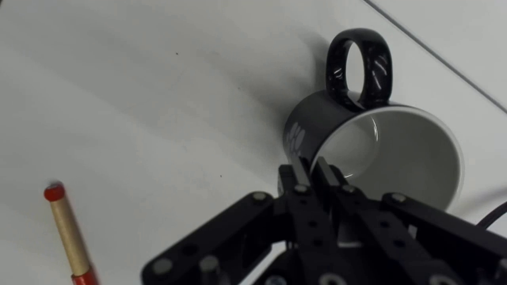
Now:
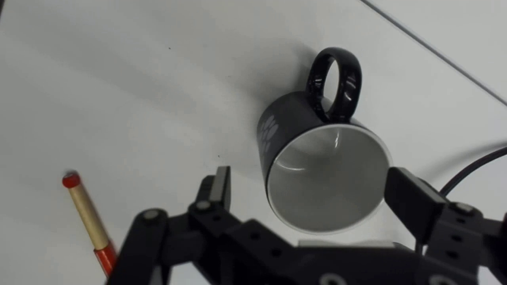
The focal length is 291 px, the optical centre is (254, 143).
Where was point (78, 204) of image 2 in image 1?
[58, 221]
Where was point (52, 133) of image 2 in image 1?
[37, 138]
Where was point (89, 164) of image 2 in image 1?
[76, 175]
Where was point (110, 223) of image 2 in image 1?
[93, 245]
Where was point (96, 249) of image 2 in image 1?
[74, 275]
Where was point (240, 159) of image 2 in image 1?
[246, 178]
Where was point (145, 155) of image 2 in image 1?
[140, 168]
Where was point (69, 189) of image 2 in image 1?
[51, 202]
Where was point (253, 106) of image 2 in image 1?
[264, 119]
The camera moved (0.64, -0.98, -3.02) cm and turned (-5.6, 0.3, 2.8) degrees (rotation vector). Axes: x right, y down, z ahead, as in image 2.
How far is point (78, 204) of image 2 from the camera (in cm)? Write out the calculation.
In image 1: (58, 221)
Lens distortion: small
Corrected for the turn = (58, 221) rotated by (5.6, -0.3, -2.8) degrees = (64, 201)
Parallax in x = 64 - 78 = -14 px
Pixels from centre = 64 - 254 = -190 px
Depth = (focal length * move right - pixels from centre * move ahead) / parallax = (291 * 0.64 - (-190) * (-3.02)) / (-14) = (186.24 - 573.8) / (-14) = -387.56 / (-14) = 27.7 cm
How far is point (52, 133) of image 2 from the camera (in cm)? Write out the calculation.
In image 1: (37, 138)
Lens distortion: small
Corrected for the turn = (37, 138) rotated by (5.6, -0.3, -2.8) degrees = (33, 120)
Parallax in x = 33 - 52 = -19 px
Pixels from centre = 33 - 254 = -221 px
Depth = (focal length * move right - pixels from centre * move ahead) / parallax = (291 * 0.64 - (-221) * (-3.02)) / (-19) = (186.24 - 667.42) / (-19) = -481.18 / (-19) = 25.3 cm
